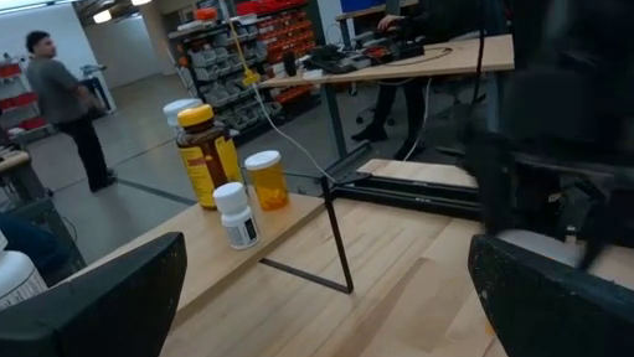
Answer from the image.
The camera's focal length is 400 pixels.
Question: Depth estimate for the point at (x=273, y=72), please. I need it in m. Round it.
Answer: Roughly 3.0 m.

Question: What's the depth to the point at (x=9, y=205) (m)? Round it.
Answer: 2.5 m from the camera.

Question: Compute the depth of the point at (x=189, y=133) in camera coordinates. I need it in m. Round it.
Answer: Maybe 0.5 m.

